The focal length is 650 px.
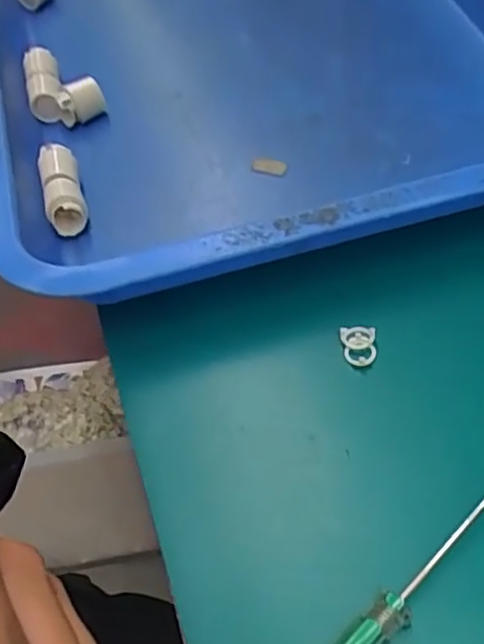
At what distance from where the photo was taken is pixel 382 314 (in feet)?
1.101

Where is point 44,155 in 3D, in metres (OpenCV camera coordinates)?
(-0.108, -0.089, 0.402)

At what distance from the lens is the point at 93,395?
113.6 centimetres

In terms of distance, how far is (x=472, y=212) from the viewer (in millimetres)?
353

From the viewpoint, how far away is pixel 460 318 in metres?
0.333

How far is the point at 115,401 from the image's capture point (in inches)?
44.06

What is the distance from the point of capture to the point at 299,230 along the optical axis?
30.9cm

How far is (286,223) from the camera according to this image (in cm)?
31.1

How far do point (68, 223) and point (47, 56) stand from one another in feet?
0.479

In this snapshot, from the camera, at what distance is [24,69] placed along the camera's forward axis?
1.518 feet

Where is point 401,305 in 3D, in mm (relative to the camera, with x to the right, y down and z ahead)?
(83, -7, 336)

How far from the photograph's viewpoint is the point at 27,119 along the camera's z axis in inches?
17.15

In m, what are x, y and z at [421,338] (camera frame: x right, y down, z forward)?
(0.093, 0.010, 0.333)
